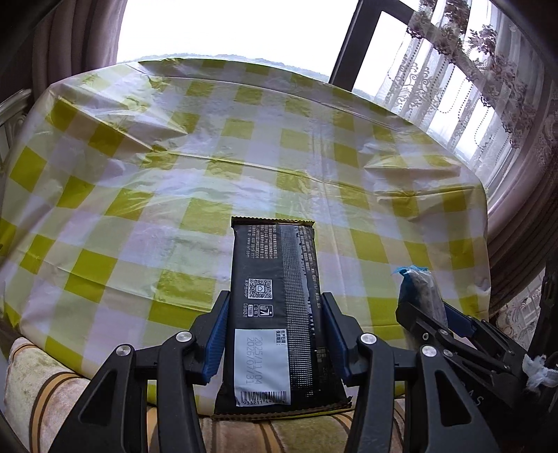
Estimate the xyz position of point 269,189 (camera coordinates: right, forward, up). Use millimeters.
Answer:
(-9, 310, 76)

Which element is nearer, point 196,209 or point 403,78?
point 196,209

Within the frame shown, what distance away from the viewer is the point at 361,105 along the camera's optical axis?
448 millimetres

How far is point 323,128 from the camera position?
40.9 centimetres

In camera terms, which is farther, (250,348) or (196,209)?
(196,209)

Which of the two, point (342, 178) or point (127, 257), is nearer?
point (127, 257)

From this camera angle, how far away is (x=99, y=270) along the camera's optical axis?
6.52 inches

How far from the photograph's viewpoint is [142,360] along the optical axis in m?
0.06

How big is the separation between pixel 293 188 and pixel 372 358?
28.6cm

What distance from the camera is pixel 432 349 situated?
0.06 metres

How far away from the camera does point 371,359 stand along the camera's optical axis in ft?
0.21

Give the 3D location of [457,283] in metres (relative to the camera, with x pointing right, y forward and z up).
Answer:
(0.328, 0.279, -0.077)

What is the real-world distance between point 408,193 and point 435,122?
474 millimetres

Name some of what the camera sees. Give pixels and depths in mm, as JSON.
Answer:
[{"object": "long black snack pack", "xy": [276, 279], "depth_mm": 119}, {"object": "table", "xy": [244, 157], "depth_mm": 338}]

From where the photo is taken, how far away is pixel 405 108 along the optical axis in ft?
1.75

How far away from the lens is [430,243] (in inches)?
12.58

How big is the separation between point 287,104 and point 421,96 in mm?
508
